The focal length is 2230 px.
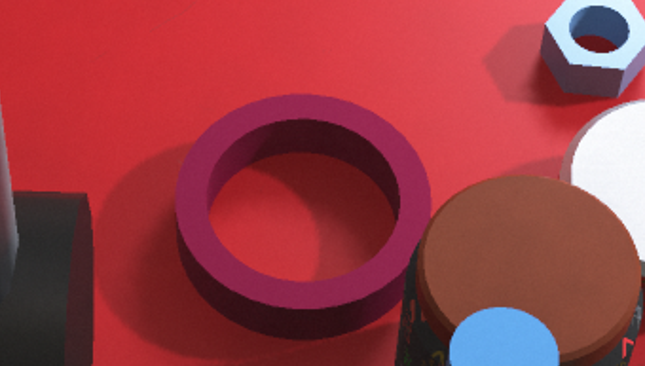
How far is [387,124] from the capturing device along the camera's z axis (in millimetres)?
893

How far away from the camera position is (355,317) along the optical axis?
0.859 metres

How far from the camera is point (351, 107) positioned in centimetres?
89.7

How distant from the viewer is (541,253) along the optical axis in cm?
77.6

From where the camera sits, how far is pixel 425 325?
778 millimetres

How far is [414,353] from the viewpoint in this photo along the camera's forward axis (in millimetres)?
791
